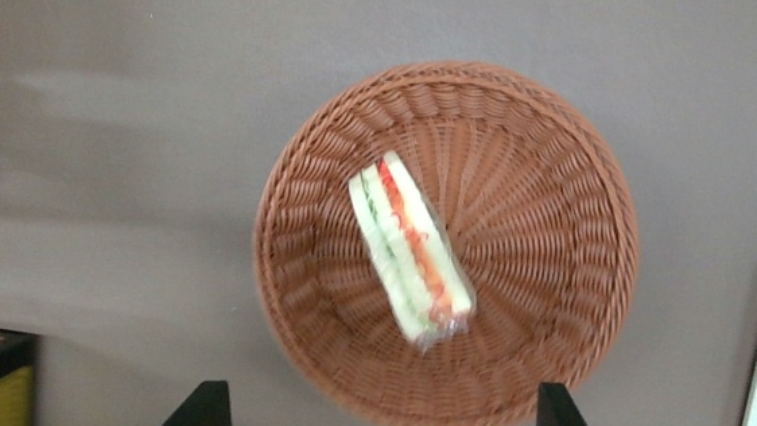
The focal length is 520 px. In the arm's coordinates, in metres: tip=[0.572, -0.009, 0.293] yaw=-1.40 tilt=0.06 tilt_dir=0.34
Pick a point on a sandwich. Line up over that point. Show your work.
Sandwich: at (410, 250)
Spot straight below the gripper: (409, 271)
Error right in the image ≈ 0.000 m
Error up in the image ≈ 0.012 m
Image right, in the arm's axes = (cos(yaw), sin(yaw)) = (cos(-1.40), sin(-1.40)) = (0.170, -0.985)
Image up, in the arm's axes = (-sin(yaw), cos(yaw)) = (0.985, 0.170)
Move = error right × image right + error up × image up = 0.000 × (0.170, -0.985) + 0.012 × (0.985, 0.170) = (0.012, 0.002) m
Target = tip + move = (0.572, -0.009) + (0.012, 0.002) = (0.584, -0.007) m
Distance to move = √(0.012² + 0.002²) = 0.012 m
Already lined up (within 0.02 m)? 0.012 < 0.02, so yes
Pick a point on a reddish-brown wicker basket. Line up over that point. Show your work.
Reddish-brown wicker basket: at (559, 244)
Spot straight below the gripper: (409, 271)
Error right in the image ≈ 0.123 m
Error up in the image ≈ 0.002 m
Image right, in the arm's axes = (cos(yaw), sin(yaw)) = (cos(-1.40), sin(-1.40)) = (0.170, -0.985)
Image up, in the arm's axes = (-sin(yaw), cos(yaw)) = (0.985, 0.170)
Move = error right × image right + error up × image up = 0.123 × (0.170, -0.985) + 0.002 × (0.985, 0.170) = (0.023, -0.121) m
Target = tip + move = (0.572, -0.009) + (0.023, -0.121) = (0.595, -0.130) m
Distance to move = √(0.023² + (-0.121)²) = 0.123 m
Already lined up (within 0.02 m)? 0.123 ≥ 0.02, so no
